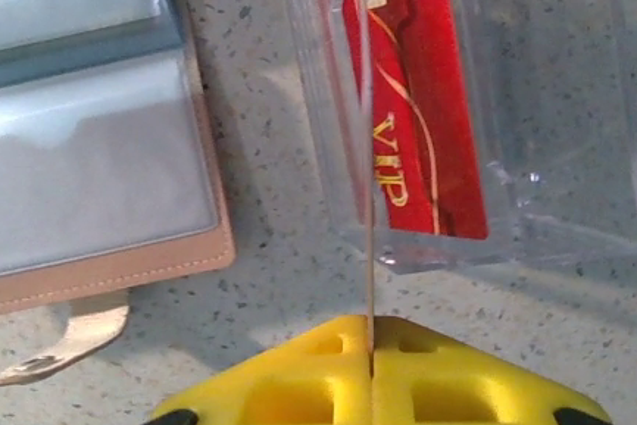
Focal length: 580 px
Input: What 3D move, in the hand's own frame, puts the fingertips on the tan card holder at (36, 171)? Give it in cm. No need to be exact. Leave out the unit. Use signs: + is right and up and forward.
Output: -11, -2, 9
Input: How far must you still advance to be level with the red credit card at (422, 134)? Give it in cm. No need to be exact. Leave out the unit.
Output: 8
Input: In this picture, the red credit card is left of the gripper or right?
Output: right
